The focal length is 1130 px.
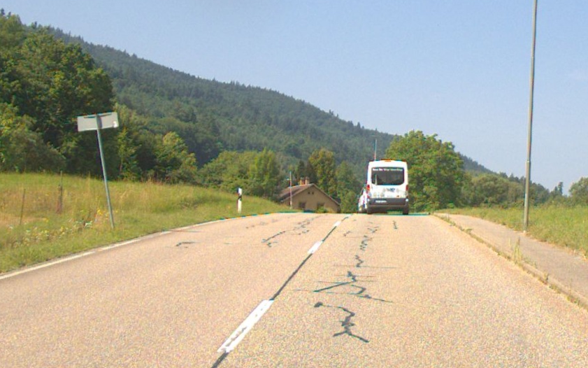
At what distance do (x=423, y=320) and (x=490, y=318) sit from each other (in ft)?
2.52

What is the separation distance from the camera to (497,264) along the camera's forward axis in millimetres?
19336

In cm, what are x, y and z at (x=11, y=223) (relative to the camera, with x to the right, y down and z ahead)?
(-666, 88, 2776)

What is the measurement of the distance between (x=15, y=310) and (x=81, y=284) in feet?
9.10

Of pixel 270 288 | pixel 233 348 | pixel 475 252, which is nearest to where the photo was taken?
pixel 233 348

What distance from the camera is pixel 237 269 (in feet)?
58.9

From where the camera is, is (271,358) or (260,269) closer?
(271,358)

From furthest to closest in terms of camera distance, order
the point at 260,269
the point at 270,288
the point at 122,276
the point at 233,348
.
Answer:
1. the point at 260,269
2. the point at 122,276
3. the point at 270,288
4. the point at 233,348

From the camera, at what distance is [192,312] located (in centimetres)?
1240

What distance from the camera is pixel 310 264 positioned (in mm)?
18800

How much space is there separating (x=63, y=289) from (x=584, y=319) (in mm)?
6590

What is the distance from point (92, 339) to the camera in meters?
10.4

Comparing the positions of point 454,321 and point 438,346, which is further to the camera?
point 454,321

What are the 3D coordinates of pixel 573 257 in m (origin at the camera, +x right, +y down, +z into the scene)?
(5.15, 1.30, 20.44)

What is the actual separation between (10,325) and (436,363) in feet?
14.7

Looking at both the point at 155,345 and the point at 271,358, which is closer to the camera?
the point at 271,358

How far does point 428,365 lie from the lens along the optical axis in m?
9.04

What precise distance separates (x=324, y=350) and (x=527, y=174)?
20.7 m

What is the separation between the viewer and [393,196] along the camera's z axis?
2067 inches

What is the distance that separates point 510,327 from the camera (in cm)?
1137

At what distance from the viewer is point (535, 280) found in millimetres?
16512

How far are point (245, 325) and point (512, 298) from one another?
4150 millimetres

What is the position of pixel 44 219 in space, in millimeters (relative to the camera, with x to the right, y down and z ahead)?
(-6092, 822, 28647)
